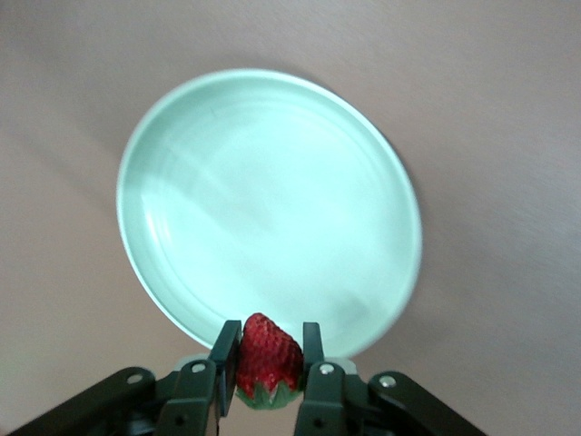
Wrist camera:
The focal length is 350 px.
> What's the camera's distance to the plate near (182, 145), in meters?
The plate near (182, 145) sits about 0.232 meters away.
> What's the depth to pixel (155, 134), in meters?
0.223 meters.
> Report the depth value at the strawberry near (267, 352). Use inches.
5.4 inches, roughly.
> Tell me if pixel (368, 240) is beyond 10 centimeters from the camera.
Yep.
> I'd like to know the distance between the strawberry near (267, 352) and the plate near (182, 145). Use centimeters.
Close to 15.3 centimeters.
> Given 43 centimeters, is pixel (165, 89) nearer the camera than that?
Yep.
